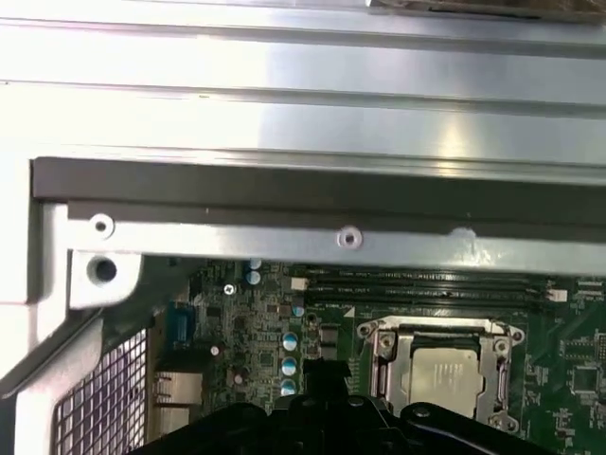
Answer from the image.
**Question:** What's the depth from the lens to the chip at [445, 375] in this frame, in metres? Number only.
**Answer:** 0.222

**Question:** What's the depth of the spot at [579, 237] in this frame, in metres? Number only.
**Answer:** 0.077

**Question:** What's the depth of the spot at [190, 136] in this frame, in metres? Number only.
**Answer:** 0.239

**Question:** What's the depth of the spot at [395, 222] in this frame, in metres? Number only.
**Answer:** 0.076

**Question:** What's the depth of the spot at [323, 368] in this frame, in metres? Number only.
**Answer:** 0.146

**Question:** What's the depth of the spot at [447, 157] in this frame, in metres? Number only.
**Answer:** 0.252

